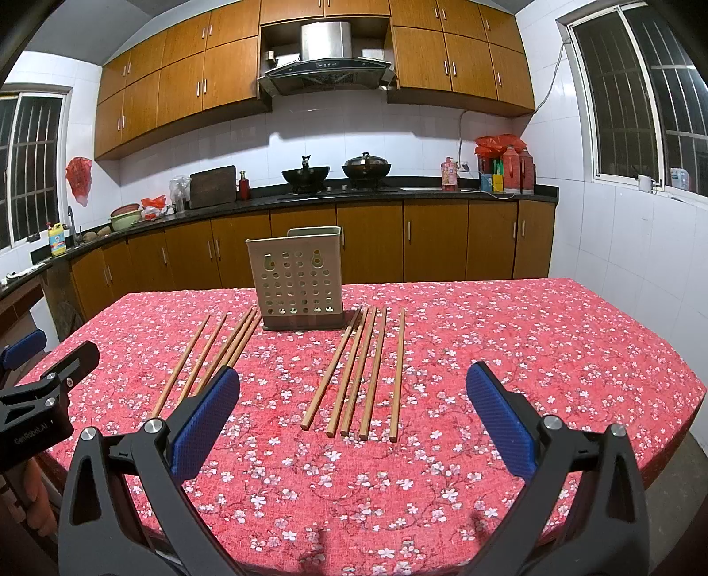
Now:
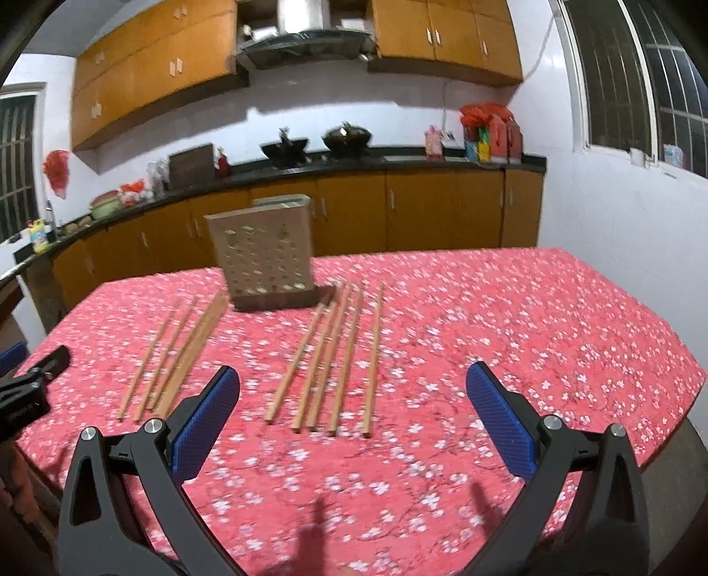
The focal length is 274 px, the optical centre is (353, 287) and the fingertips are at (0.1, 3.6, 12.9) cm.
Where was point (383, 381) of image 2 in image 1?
[407, 395]
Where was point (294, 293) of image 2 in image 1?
[323, 316]
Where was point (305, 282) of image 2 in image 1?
[334, 306]
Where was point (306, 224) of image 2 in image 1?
[338, 253]
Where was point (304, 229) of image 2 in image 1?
[337, 257]
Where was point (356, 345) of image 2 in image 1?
[382, 363]
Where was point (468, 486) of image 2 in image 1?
[483, 483]
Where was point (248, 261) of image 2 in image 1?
[282, 284]
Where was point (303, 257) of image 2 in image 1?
[334, 283]
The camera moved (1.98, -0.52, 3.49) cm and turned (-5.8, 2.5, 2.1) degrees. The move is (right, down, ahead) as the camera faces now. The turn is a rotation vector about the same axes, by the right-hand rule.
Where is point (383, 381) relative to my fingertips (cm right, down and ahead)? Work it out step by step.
In image 1: (407, 395)
Lens distortion: too large to triangulate
Depth ≈ 24.5 cm
Right of the camera ≈ 2.8 cm
Down from the camera ≈ 8.8 cm
From the fingertips = (right, down, depth) - fingertips = (2.8, 8.8, 24.5) - (0.1, 3.6, 12.9) = (2.7, 5.2, 11.6) cm
Between the fingers? no
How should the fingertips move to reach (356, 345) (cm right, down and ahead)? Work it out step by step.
In image 1: (382, 363)
Lens distortion: small
With the camera's turn undone = (382, 363) rotated by (5.8, -2.5, -2.1) degrees = (372, 333)
Shift in x = 372 - 356 = 16 px
Pixels from centre = 372 - 353 = 19 px
Depth = (focal length × move right - pixels from centre × move ahead) / shift = (274 × 1.98 - 19 × 3.49) / 16 = (542.52 - 66.31) / 16 = 476.21 / 16 = 29.8 cm
Right of the camera = (x - centre x) × depth / focal length = (356 - 353) × 29.8 / 274 = 0.3 cm
Down from the camera = (y - centre y) × depth / focal length = (345 - 287) × 29.8 / 274 = 6.3 cm
From the fingertips = (right, down, depth) - fingertips = (0.3, 6.3, 29.8) - (0.1, 3.6, 12.9) = (0.2, 2.7, 16.9) cm
Between the fingers? no
